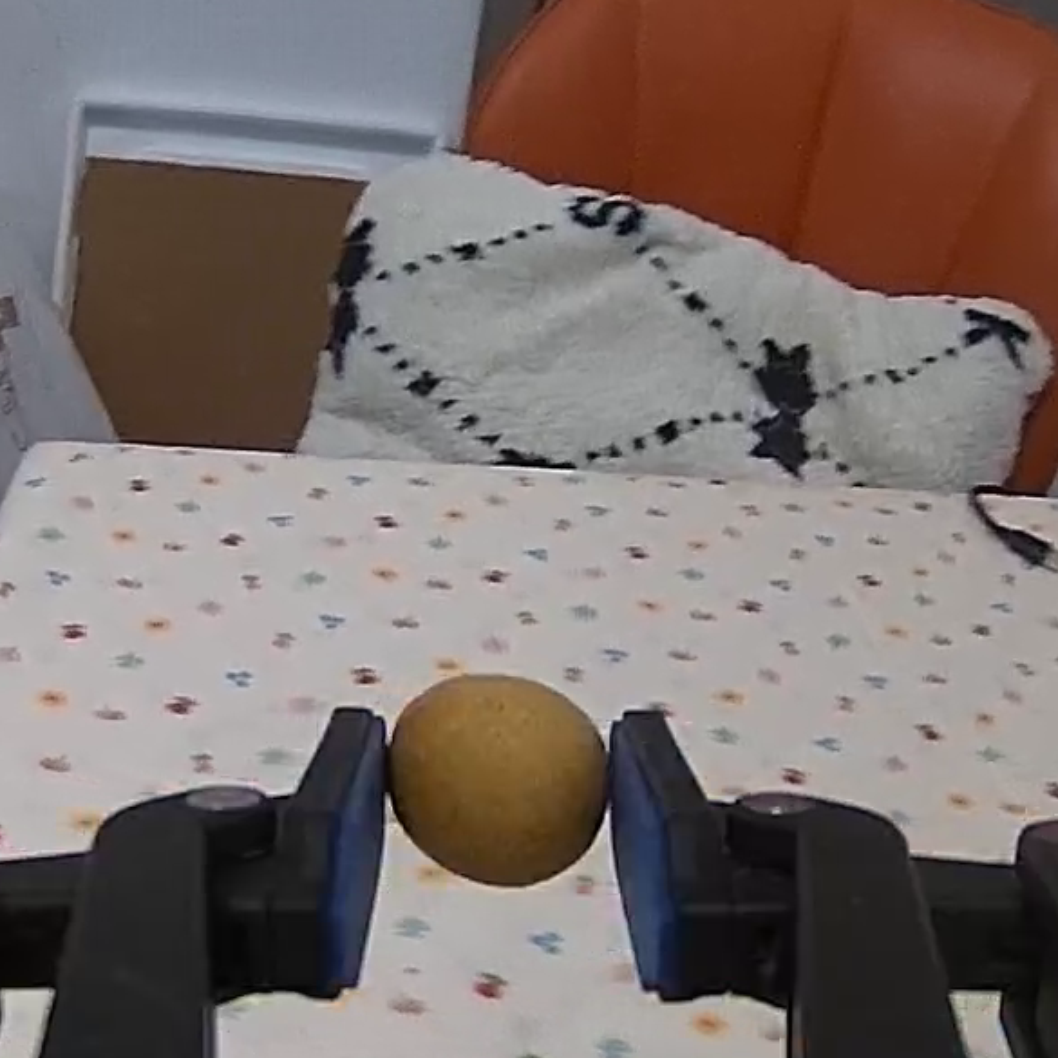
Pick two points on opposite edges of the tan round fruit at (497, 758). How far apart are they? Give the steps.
Real size ~ 2.3 cm
Edges: (497, 677), (497, 885)
Size in the image = 885 - 677 = 208 px
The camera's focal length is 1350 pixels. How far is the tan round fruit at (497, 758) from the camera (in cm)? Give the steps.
Depth = focal length * real size / size in the image = 1350 * 2.3 / 208 = 14.9 cm
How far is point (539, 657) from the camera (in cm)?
41.8
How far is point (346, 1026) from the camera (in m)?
0.28
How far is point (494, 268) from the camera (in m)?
0.85
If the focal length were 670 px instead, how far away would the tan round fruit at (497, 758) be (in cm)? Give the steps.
Depth = focal length * real size / size in the image = 670 * 2.3 / 208 = 7.4 cm
